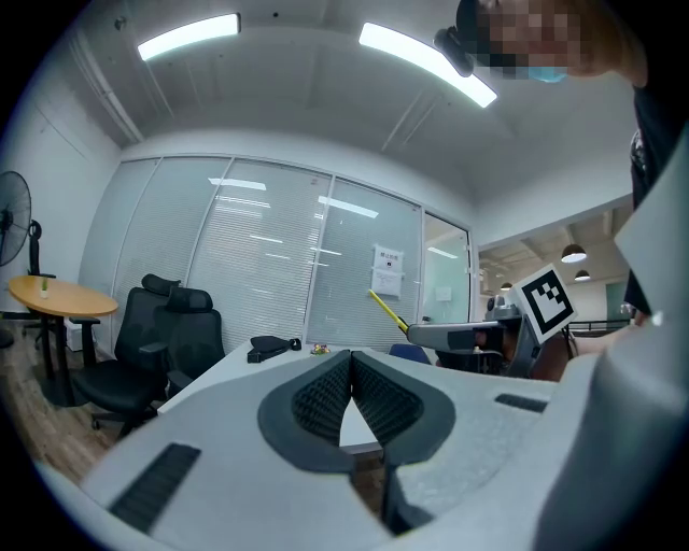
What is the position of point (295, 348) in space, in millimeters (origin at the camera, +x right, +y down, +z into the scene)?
(-353, 518, 1038)

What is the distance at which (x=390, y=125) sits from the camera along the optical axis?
1.720 meters

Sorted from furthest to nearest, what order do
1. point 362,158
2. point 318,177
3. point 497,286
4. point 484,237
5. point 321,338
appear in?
point 497,286, point 484,237, point 362,158, point 318,177, point 321,338

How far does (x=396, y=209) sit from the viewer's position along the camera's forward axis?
1652 millimetres

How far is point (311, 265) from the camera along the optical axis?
1336 millimetres

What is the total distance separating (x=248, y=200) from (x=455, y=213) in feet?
8.128

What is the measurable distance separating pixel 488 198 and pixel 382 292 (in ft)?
7.388

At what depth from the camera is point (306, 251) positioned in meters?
1.341

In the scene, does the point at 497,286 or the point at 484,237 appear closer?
the point at 484,237

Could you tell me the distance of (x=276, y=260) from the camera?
126.4 cm

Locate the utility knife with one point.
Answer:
[388,312]

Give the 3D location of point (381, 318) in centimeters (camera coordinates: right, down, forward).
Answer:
(31.9, 40.8, 143.5)

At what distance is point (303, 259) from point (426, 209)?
60.39 inches

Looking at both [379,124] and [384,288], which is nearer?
[384,288]

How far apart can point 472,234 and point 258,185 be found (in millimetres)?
2701

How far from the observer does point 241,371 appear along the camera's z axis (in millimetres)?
578

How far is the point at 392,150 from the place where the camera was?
177.2 centimetres

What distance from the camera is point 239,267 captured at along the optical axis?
1176 mm
